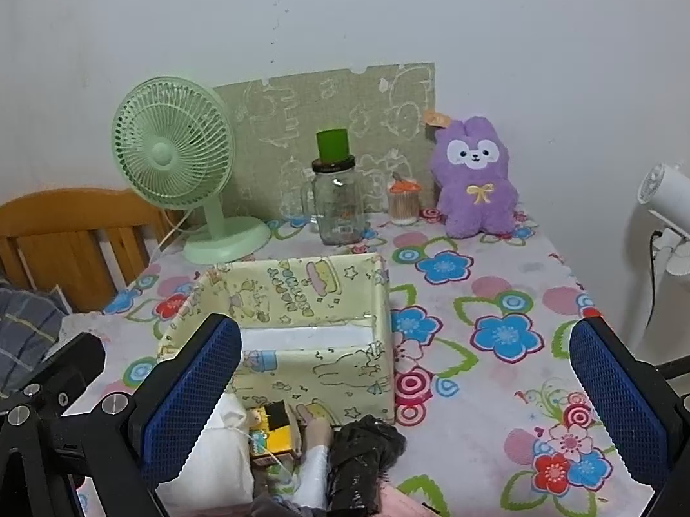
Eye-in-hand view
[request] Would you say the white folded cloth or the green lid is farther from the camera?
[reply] The green lid sits farther back.
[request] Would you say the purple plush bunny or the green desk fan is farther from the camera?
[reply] The purple plush bunny sits farther back.
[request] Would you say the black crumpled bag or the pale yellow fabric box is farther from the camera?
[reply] The pale yellow fabric box sits farther back.
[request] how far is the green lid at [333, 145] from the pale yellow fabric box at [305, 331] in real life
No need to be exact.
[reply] About 31 cm apart.
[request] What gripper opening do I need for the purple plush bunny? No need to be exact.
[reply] It's about 12 cm across.
